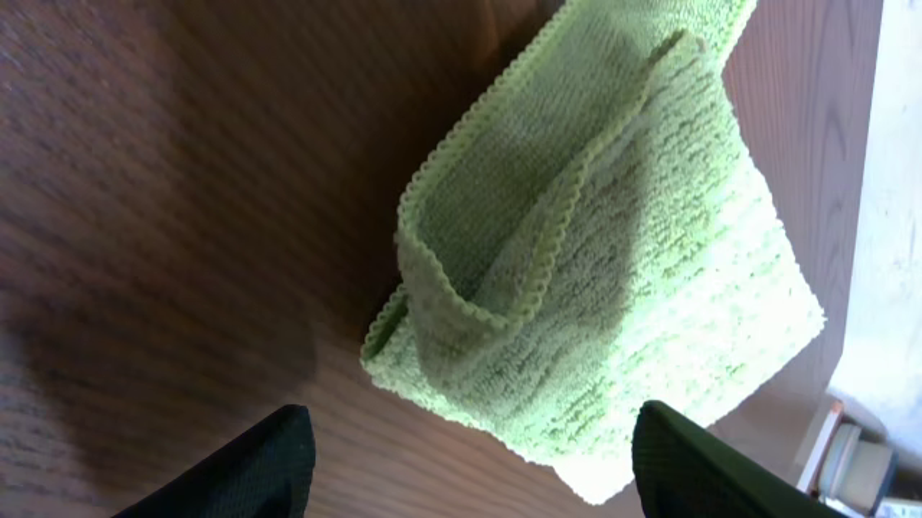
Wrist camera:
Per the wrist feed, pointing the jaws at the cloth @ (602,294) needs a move up.
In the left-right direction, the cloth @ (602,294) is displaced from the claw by 1.4in to the right.
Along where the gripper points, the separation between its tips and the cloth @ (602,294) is 1.2in.
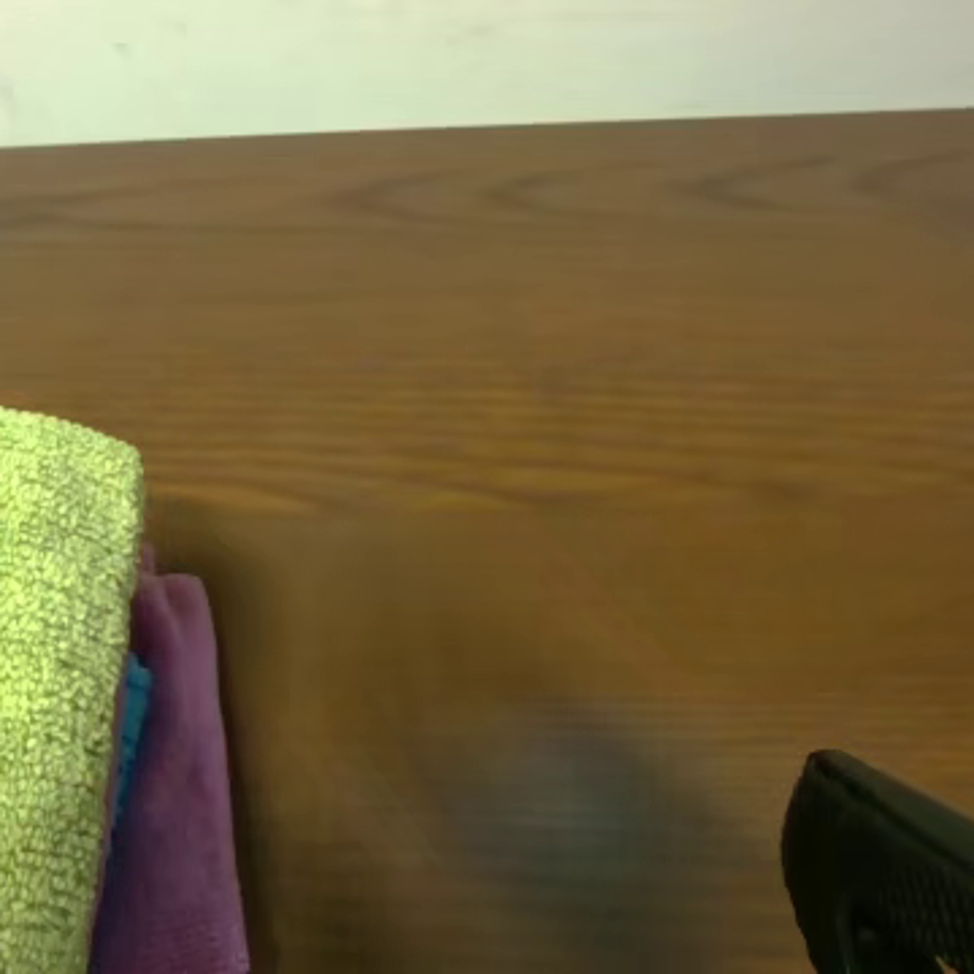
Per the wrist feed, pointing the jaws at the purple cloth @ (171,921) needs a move down.
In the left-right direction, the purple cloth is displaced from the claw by 1.7in to the left.
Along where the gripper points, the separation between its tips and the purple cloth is 2.6in.
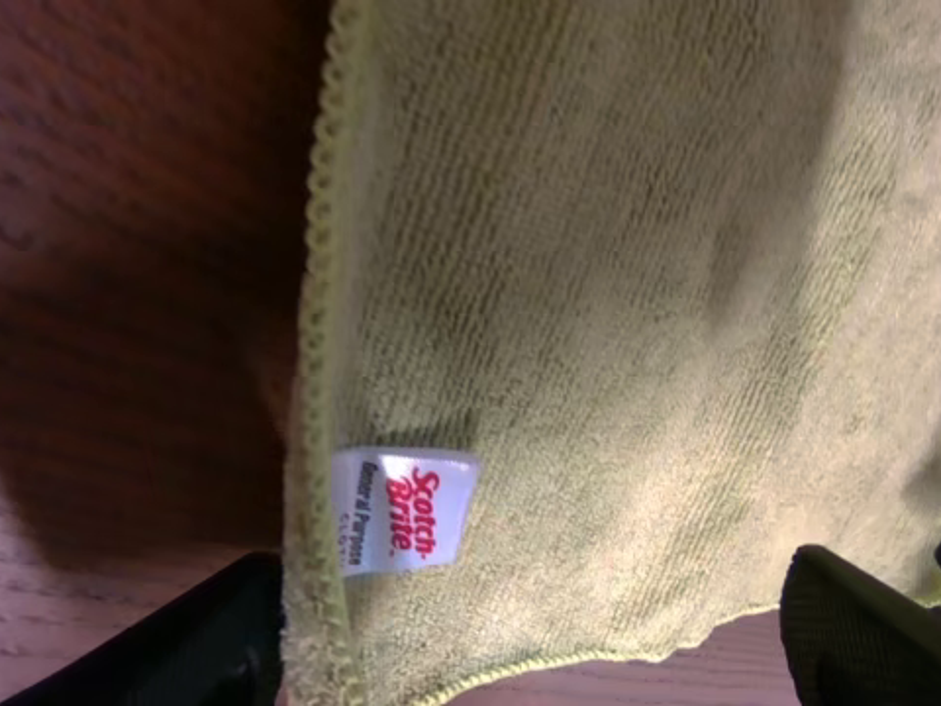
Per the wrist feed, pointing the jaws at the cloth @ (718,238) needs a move up.
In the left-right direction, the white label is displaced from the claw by 0.7in to the left.
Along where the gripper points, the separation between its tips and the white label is 0.4in.
